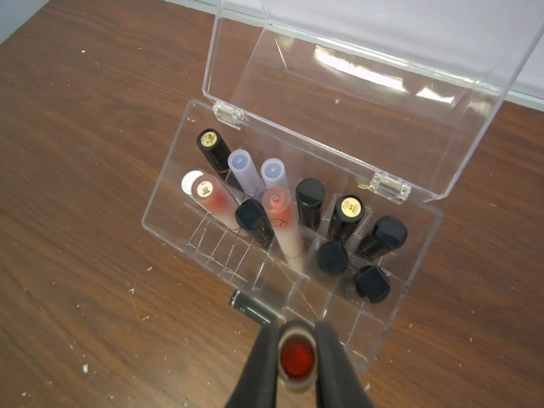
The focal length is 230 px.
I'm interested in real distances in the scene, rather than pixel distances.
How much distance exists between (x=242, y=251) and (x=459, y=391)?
0.214m

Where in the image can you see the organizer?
(408, 283)

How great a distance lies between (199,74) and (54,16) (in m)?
0.332

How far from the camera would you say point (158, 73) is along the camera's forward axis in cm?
35.7

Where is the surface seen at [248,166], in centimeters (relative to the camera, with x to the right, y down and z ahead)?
(-1.7, -2.7, 17.5)

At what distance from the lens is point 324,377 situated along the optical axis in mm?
65

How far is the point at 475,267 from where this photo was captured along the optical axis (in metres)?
0.204

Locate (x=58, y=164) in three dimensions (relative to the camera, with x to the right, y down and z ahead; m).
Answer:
(-0.276, -0.048, 0.314)

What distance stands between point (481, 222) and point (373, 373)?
17.4 cm

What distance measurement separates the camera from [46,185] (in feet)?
0.995

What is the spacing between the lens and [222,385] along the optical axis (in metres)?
0.198

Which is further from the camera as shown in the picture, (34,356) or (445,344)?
(34,356)

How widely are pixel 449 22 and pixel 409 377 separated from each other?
1.128 feet

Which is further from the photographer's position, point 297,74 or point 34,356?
point 297,74

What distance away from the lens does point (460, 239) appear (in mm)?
214

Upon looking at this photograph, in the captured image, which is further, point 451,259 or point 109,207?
point 109,207

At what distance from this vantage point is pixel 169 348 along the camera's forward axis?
0.706 ft

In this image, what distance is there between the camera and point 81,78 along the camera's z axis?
1.219 feet
